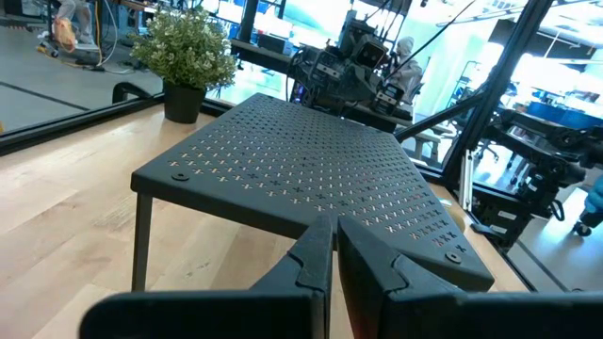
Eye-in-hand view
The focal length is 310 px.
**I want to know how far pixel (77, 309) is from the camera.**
233 mm.

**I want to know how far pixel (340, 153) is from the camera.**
307 mm.

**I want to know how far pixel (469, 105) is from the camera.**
706 mm.

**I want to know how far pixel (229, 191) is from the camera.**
183 mm.

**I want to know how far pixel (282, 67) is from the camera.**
1184 mm.

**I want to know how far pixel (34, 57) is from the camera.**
3566 mm.

